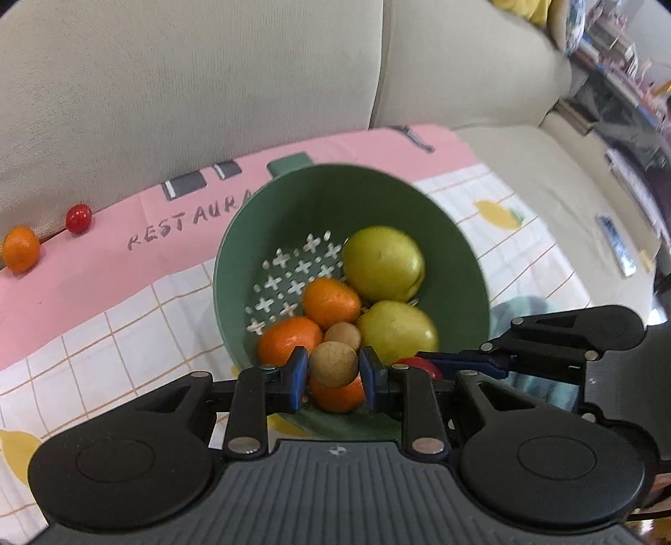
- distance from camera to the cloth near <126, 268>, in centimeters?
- 21.9 cm
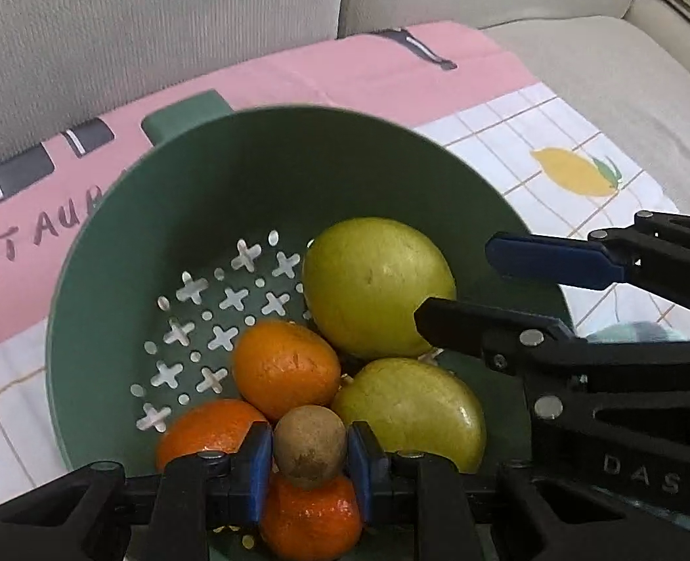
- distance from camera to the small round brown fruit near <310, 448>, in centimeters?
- 13.8 cm
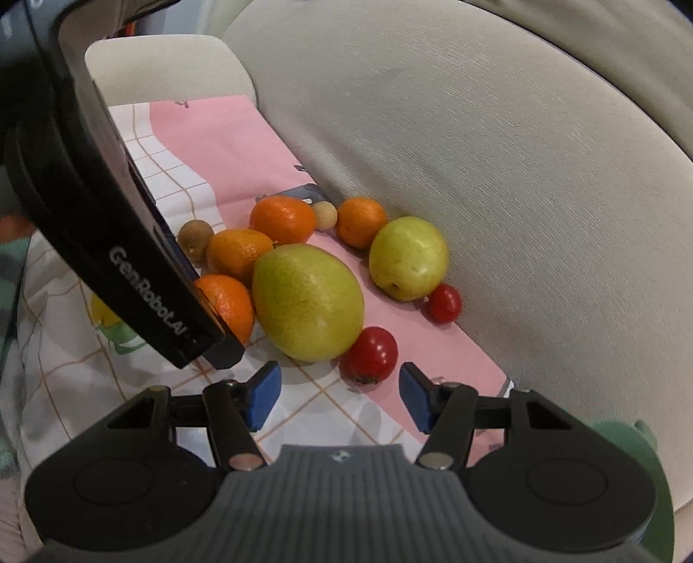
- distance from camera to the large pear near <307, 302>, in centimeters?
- 17.8 cm
